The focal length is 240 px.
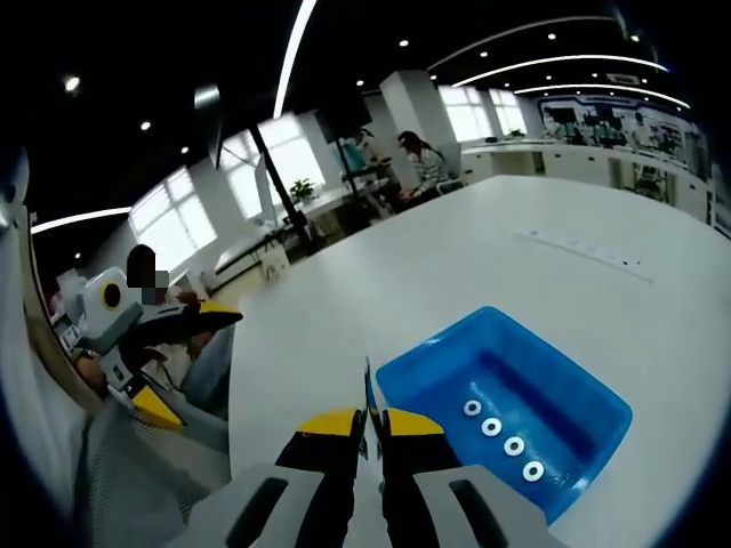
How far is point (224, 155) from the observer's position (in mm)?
3072

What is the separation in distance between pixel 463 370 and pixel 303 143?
4.47 meters

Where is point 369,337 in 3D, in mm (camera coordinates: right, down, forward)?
(1, 58, 313)

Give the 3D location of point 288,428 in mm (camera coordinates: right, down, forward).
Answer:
(-87, 148, 222)

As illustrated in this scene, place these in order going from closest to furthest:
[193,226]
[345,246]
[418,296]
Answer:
[418,296] < [345,246] < [193,226]

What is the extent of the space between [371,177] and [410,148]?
1.601 feet

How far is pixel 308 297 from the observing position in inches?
18.76

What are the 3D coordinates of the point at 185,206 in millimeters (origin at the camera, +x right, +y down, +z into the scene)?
(-3159, -1500, 3077)

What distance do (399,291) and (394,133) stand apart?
15.189 ft

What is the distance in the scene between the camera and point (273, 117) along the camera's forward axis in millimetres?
3142

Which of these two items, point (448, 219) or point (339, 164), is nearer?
point (448, 219)

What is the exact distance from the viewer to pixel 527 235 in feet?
1.26

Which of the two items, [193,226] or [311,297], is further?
[193,226]

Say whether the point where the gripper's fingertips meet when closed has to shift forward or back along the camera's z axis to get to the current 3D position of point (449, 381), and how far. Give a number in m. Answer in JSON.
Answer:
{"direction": "forward", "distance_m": 0.080}

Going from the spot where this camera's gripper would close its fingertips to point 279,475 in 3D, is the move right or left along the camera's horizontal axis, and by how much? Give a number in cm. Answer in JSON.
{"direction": "left", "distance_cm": 2.9}

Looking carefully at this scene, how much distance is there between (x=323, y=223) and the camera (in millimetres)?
2848

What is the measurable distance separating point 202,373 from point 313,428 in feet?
2.73

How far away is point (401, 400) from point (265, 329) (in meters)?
0.33

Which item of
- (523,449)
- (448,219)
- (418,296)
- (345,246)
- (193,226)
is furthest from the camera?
(193,226)

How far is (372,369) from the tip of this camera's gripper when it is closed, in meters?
0.14

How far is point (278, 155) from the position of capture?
346.1 centimetres

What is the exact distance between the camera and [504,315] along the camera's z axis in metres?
0.18

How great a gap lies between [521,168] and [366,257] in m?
3.36

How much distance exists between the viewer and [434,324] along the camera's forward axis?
28.8 cm

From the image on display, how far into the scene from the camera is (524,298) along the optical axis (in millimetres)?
262

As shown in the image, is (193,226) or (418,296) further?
(193,226)

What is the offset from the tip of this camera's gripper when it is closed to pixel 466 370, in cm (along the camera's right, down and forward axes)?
(9.0, 1.3, 8.4)
